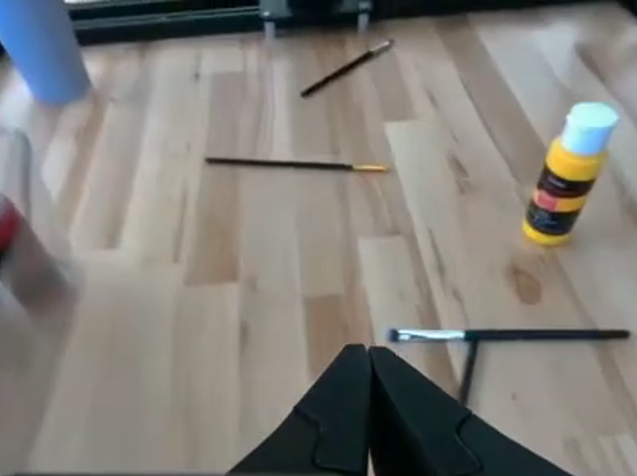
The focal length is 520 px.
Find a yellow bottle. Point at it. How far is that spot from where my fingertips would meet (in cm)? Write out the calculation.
Where the fingertips would meet: pixel (370, 379), depth ≈ 11.0 cm
Yellow bottle: pixel (567, 175), depth ≈ 32.5 cm
Ahead = object depth − fingertip depth = 32.5 − 11.0 = 21.5 cm
Right of the fingertips ≈ 14.5 cm
Down from the fingertips ≈ -9.2 cm
Straight-line distance = √(ahead² + right² + down²) = √(21.5² + 14.5² + (-9.2)²) = 27.5 cm
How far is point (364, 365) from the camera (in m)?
0.094
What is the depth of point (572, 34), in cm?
56.6
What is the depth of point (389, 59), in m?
0.546
